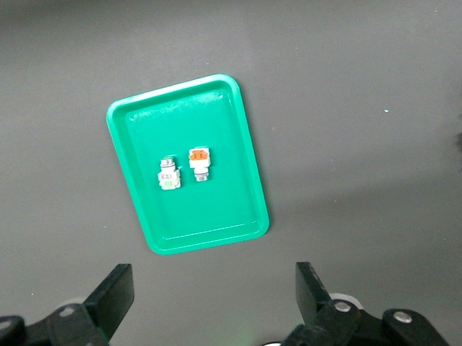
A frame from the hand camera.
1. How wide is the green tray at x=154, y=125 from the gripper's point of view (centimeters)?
approx. 26.4 cm
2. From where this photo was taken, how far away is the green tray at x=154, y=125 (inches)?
approx. 22.1 in
